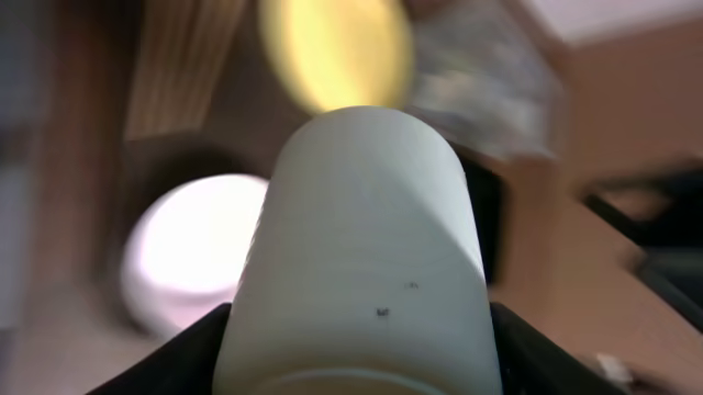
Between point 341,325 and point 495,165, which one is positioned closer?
point 341,325

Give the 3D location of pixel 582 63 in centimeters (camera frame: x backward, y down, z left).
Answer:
(-90.6, -34.6, -58.8)

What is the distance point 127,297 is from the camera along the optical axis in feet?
0.847

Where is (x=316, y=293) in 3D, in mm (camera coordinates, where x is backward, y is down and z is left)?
(-67, 18, 7)

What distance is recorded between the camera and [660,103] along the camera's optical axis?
0.791m

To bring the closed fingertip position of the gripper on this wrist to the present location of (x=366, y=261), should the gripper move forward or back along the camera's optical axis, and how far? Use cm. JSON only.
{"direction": "back", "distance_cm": 2.5}

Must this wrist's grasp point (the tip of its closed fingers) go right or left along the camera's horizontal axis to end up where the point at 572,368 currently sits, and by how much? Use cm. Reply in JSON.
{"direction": "right", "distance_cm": 3.8}

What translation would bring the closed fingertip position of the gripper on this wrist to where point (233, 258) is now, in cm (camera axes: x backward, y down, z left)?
(-21.1, 1.8, 10.2)

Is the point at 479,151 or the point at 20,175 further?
the point at 479,151

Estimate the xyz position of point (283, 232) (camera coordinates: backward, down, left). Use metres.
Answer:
(-0.082, 0.008, 0.016)

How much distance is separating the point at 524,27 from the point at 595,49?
25.8 cm

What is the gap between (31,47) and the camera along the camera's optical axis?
0.720ft

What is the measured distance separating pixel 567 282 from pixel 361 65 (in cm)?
74.4

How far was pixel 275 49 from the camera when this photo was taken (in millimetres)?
333

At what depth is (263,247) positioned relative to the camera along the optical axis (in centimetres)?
8.4

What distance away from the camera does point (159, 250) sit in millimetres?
263

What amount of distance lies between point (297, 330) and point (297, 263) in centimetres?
1.4

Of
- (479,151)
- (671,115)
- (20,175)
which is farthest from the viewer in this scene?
(671,115)

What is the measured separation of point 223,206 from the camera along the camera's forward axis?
0.956 feet

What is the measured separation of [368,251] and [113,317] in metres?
0.262

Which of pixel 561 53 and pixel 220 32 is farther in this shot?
pixel 561 53

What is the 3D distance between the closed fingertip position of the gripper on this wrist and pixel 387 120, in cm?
6.1

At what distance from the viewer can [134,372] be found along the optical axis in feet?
0.200

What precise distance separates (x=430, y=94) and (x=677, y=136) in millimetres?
650

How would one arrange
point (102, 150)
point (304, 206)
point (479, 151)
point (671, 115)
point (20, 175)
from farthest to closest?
point (671, 115)
point (479, 151)
point (102, 150)
point (20, 175)
point (304, 206)

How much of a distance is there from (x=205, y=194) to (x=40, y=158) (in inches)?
3.95

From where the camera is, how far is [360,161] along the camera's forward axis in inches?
3.69
